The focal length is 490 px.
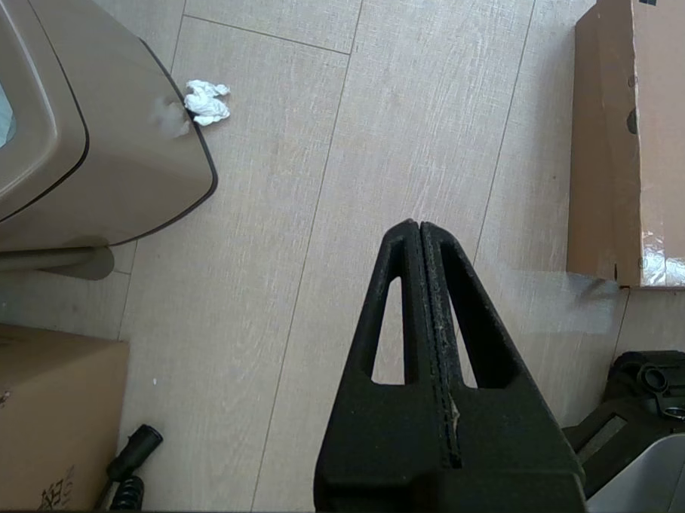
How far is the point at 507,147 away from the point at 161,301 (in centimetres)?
51.7

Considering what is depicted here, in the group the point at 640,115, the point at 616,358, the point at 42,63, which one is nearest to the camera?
the point at 42,63

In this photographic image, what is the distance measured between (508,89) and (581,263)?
251 millimetres

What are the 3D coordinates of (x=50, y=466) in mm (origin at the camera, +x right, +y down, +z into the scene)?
(-322, 234, 557)

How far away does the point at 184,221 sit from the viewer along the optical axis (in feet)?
2.223

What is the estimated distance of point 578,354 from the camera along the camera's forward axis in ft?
2.102

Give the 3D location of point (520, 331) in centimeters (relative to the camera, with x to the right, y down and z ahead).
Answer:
(24.3, 10.1, 64.4)

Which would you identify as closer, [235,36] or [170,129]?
[170,129]

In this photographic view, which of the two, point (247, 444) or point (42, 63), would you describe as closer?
point (42, 63)

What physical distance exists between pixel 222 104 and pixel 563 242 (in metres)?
0.491

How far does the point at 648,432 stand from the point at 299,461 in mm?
446

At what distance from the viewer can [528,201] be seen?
25.32 inches

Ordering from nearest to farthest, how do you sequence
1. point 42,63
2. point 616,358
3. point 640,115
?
point 42,63 < point 640,115 < point 616,358

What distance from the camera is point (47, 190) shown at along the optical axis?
37.2 cm

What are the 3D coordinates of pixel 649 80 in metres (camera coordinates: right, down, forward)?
(0.312, -0.180, 0.471)

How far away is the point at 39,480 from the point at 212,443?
20.8 cm

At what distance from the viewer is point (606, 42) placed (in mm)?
532

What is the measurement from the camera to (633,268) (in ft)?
1.539

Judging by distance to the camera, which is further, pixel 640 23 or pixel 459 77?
pixel 459 77

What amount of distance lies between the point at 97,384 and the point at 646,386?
0.655 m

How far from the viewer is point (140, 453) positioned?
0.666 m

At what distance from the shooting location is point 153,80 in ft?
1.861

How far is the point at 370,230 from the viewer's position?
65.9cm
